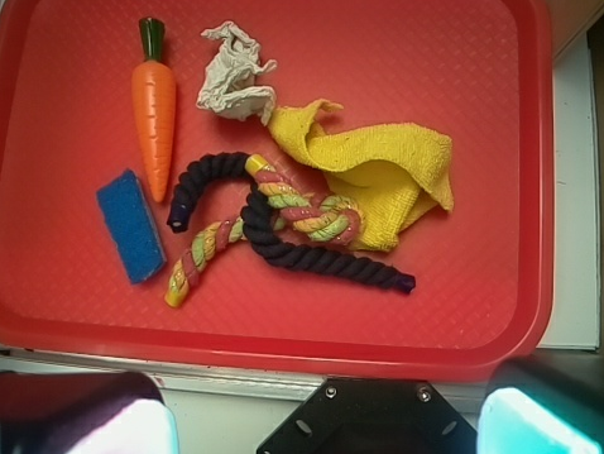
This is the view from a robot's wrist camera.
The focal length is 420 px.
> If you push the sponge toward the centre of the photo, on which side of it are you, left or right?
left
> Reading the image from its top edge downward, does the carrot come after the sponge?
no
> Which way does the sponge travel if it's shoved outward, away from the photo's middle, right or left?
left
> If only the left half of the picture were kept, would the carrot be cropped out?
no
